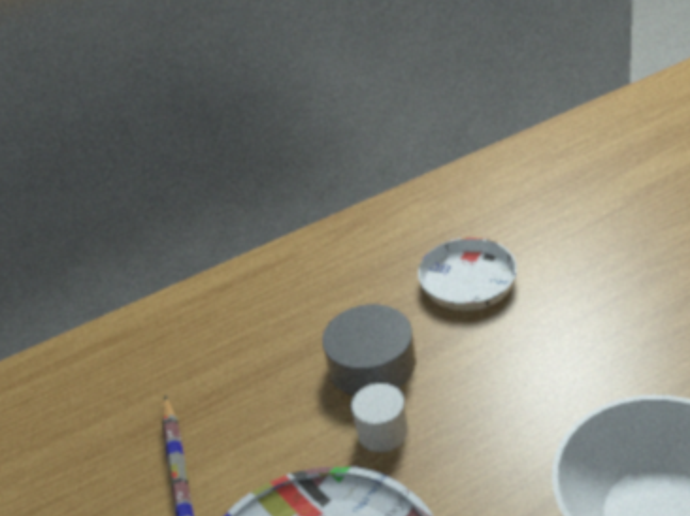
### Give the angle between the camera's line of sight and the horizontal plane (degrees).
39

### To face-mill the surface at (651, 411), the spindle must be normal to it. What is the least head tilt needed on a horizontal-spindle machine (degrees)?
23

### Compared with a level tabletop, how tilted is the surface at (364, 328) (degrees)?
0

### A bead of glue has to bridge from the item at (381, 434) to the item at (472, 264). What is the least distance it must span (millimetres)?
96

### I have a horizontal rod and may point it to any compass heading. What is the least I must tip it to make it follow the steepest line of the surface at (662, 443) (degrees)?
45

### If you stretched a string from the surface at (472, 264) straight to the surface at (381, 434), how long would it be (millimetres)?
178

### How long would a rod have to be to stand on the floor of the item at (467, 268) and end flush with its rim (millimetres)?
10

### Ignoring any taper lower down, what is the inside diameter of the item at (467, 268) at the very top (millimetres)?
68

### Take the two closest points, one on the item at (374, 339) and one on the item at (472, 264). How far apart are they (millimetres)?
37

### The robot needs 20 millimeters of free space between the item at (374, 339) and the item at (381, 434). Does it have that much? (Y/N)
N.

